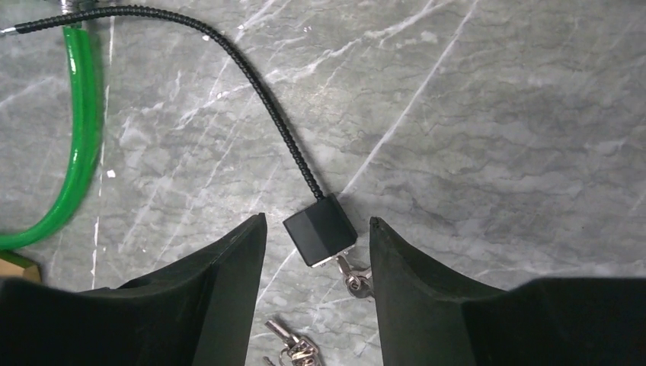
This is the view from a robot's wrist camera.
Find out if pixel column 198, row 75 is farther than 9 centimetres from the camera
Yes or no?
yes
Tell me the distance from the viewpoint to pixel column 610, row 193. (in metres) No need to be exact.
Approximately 0.17 metres.
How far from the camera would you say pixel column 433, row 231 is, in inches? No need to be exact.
It's 8 inches away.
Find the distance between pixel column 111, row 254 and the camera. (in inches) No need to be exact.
The camera is 10 inches from pixel column 111, row 254.
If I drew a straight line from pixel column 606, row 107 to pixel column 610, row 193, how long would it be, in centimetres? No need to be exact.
Looks like 4 centimetres.
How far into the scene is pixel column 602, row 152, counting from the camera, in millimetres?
That's 166 millimetres.
